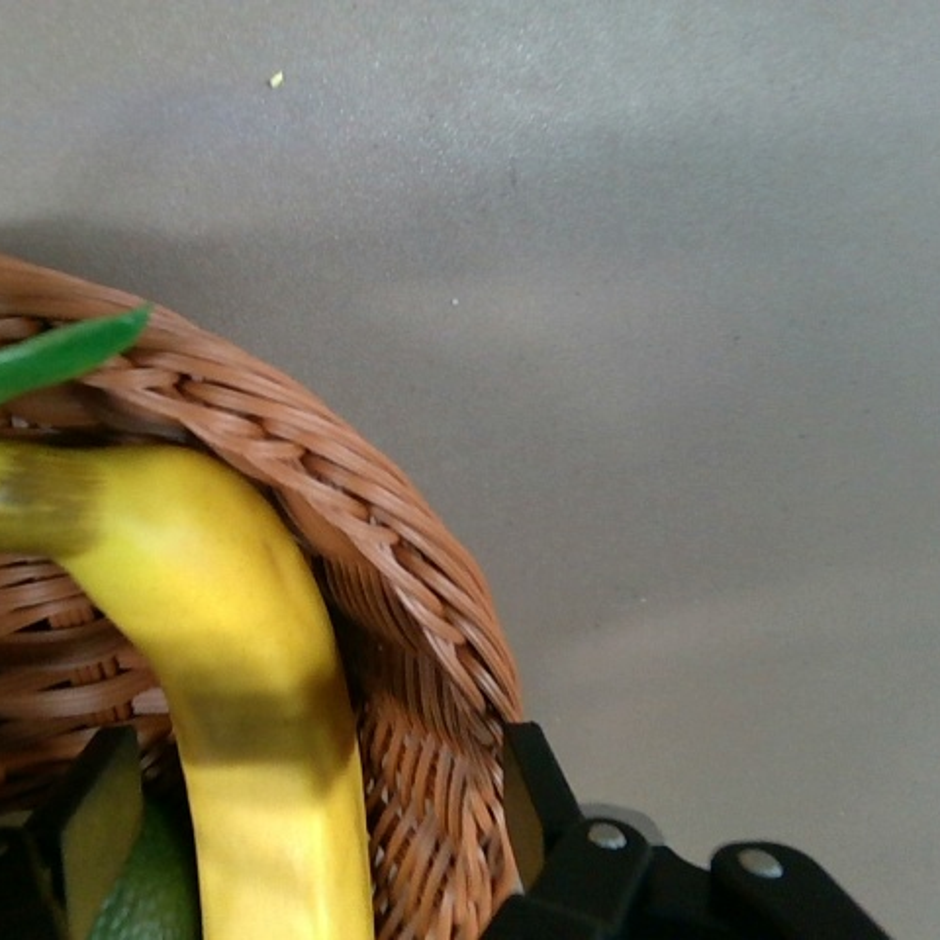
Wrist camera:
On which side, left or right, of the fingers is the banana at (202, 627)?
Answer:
Relative to the gripper, the banana at (202, 627) is on the left.
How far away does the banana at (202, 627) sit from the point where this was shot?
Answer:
By my estimate, the banana at (202, 627) is 0.140 m from the camera.
